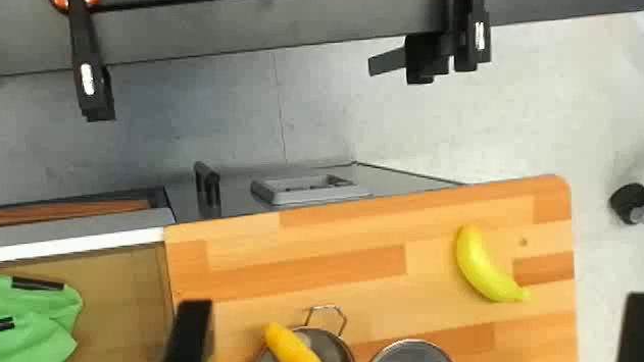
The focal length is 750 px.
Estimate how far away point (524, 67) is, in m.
1.325
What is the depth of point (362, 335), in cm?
72.0
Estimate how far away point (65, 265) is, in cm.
74.7
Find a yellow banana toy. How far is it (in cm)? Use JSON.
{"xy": [491, 279], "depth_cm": 70.8}
